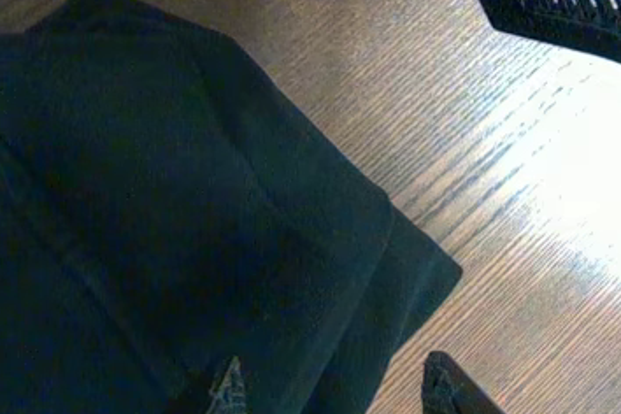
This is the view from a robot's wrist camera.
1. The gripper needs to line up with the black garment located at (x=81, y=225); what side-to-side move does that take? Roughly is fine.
8 cm to the left
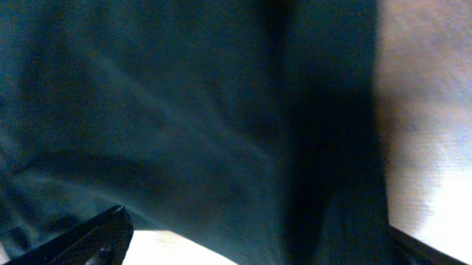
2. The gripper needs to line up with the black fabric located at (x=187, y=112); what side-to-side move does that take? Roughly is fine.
3 cm to the left
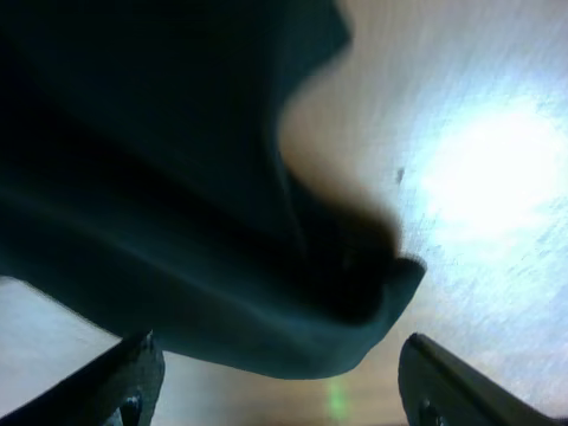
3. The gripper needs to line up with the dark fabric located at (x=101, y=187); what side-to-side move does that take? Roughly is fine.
7 cm to the left
